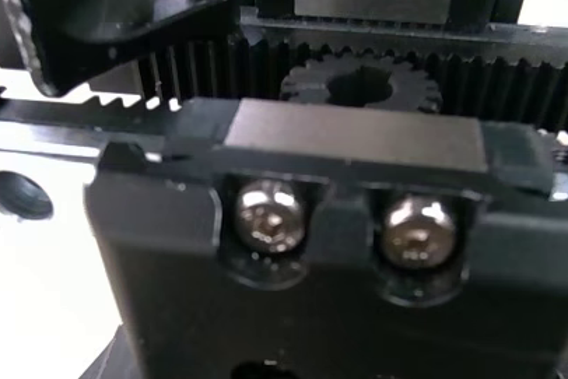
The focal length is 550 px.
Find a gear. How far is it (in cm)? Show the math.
Location: (350, 80)
Opposite edges: (287, 76), (438, 87)
Span in the image = sqrt((438 - 287)^2 + (87 - 76)^2) = 151 px
Physical span: about 1.5 cm
Distance from the camera = focal length * physical span / span in the image = 550 * 1.5 / 151 = 5.5 cm
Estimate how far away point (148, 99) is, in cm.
6.9
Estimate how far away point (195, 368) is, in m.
0.05
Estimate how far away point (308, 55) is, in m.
0.06
